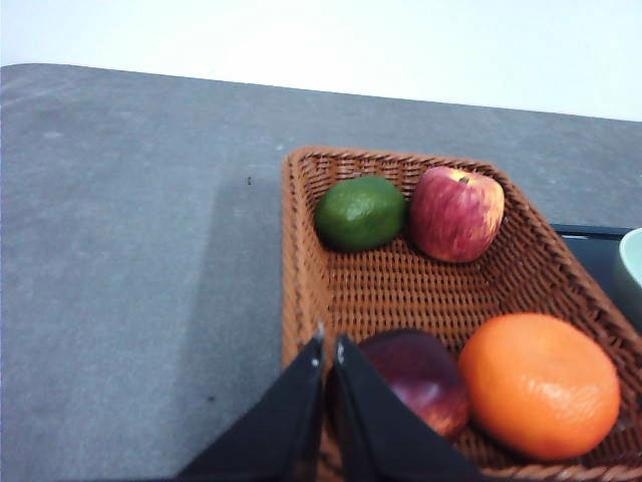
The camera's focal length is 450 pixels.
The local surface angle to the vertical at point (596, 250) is 88 deg.
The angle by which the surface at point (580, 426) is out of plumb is 37 deg.
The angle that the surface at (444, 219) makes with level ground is 77 deg.
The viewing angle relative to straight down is 54 deg.
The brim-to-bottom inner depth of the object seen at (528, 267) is 53 mm.
